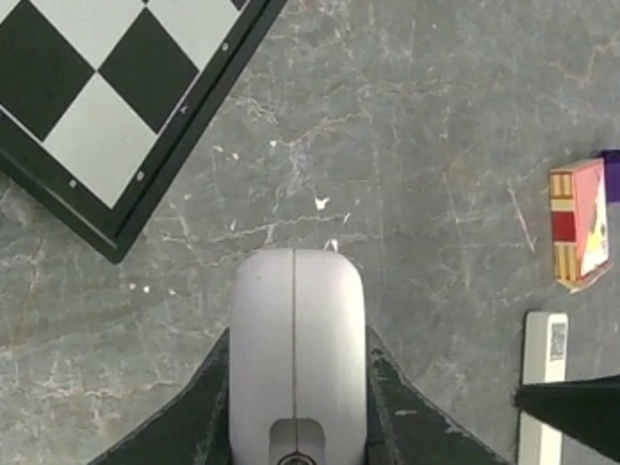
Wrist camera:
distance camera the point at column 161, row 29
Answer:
11.9 inches
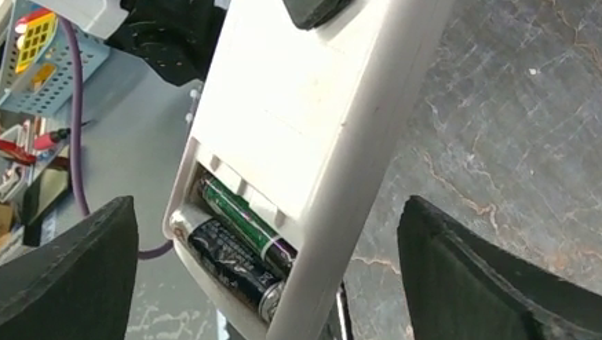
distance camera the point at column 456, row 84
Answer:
14.6 inches
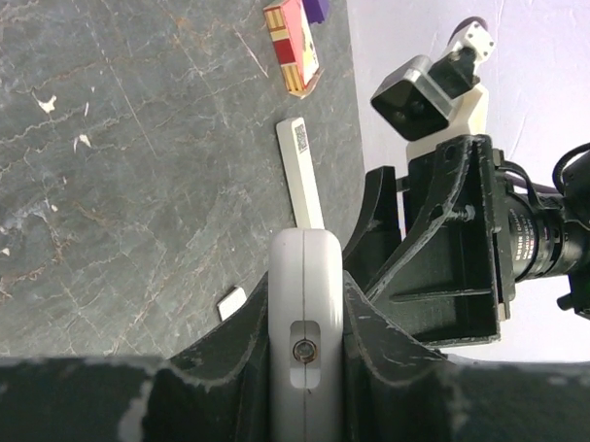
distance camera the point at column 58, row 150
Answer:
8.7 inches
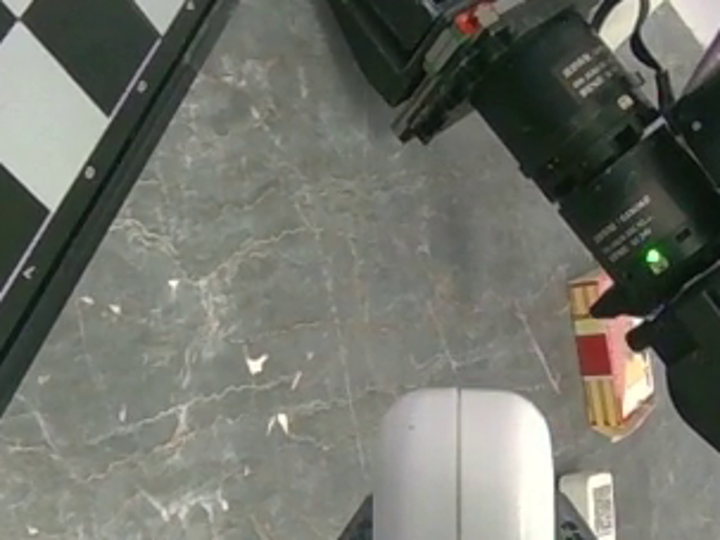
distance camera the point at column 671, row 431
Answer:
28.9 inches
